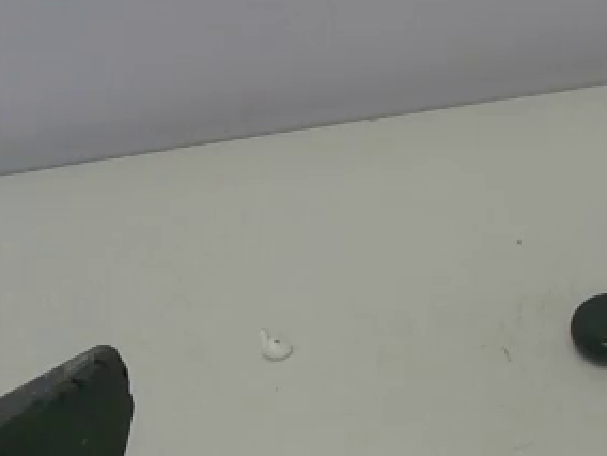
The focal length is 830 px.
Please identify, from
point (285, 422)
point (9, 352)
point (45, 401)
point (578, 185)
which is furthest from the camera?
point (9, 352)

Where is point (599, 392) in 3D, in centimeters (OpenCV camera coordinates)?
(17.2, 9.6, 46.6)

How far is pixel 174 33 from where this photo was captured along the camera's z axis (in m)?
0.748

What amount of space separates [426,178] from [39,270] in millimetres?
333

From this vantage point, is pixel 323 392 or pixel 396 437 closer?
pixel 396 437

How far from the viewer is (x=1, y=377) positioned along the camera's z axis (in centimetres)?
63.3

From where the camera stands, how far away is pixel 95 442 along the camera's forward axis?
13.5cm

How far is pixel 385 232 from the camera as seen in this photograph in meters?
0.629

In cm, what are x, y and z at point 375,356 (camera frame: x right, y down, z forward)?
(4.7, 8.4, 53.9)

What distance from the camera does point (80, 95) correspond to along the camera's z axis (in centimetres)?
80.8

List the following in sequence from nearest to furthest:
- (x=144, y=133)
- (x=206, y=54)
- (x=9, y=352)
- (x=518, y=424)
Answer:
1. (x=518, y=424)
2. (x=9, y=352)
3. (x=206, y=54)
4. (x=144, y=133)

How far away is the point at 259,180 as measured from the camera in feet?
2.382

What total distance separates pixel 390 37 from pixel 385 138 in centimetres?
8.6

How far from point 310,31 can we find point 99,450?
624 mm

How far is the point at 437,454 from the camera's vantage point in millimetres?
468

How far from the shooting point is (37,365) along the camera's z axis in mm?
629

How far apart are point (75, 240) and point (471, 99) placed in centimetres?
36.9

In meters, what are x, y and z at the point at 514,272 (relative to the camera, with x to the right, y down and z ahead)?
(0.144, 0.031, 0.557)

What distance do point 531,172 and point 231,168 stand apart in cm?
26.7

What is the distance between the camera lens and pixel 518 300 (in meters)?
0.537

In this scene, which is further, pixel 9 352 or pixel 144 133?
pixel 144 133

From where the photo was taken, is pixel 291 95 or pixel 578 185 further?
pixel 291 95

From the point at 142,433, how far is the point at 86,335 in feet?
0.405
